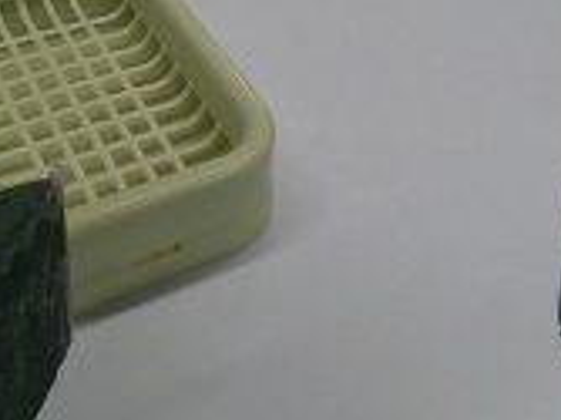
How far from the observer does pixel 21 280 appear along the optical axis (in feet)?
0.267

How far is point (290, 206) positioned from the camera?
21.7 centimetres

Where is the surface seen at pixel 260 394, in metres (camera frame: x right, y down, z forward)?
(-0.005, 0.044, 0.178)

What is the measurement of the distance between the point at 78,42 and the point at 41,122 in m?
0.038

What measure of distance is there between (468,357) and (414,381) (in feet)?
0.055

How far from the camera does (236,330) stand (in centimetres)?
18.8

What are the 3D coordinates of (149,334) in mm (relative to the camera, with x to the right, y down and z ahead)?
(-34, 31, 185)

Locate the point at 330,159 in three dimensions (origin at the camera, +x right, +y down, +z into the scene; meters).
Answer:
(0.016, -0.016, 0.231)

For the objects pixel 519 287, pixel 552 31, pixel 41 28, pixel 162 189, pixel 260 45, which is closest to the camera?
pixel 162 189

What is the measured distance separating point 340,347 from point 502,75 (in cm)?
13.2

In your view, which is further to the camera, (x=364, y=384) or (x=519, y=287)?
(x=519, y=287)

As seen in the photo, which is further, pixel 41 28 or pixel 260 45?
pixel 260 45

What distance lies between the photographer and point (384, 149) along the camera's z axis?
237 mm

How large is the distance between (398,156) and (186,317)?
0.293ft

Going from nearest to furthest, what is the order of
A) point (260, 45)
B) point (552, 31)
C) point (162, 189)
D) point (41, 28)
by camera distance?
point (162, 189)
point (41, 28)
point (260, 45)
point (552, 31)

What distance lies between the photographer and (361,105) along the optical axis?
24.9cm

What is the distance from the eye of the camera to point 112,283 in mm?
185

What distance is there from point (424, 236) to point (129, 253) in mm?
87

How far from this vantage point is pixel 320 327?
192 millimetres

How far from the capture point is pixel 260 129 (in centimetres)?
19.2

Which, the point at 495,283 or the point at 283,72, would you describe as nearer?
the point at 495,283

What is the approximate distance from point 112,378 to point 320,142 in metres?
0.102

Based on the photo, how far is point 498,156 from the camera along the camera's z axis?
24.0 cm
